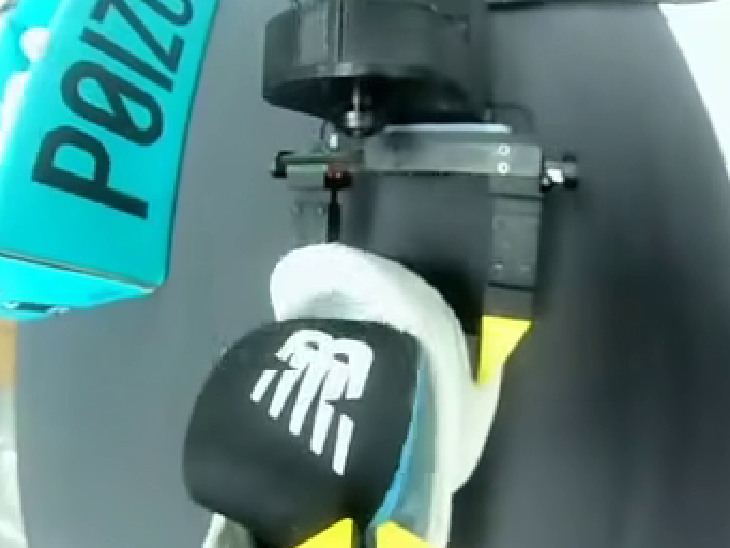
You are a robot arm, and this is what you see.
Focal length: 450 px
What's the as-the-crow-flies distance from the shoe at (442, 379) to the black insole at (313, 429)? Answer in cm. 6.7
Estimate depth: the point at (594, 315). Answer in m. 0.208
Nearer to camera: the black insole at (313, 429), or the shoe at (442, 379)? black insole
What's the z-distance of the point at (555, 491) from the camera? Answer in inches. 7.6
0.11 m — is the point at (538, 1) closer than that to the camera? nope
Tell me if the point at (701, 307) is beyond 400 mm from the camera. nope
